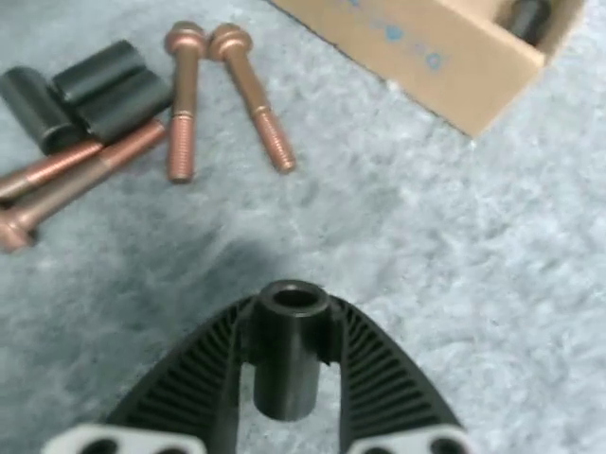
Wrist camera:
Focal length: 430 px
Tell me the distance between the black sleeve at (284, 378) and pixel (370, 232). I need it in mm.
About 83mm
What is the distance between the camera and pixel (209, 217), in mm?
About 170mm
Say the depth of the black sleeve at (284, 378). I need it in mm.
About 113mm
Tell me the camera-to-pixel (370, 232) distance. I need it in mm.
About 179mm
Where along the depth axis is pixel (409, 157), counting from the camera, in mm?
About 199mm
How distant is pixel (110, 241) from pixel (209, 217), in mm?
About 37mm
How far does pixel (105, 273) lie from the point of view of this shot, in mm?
About 155mm
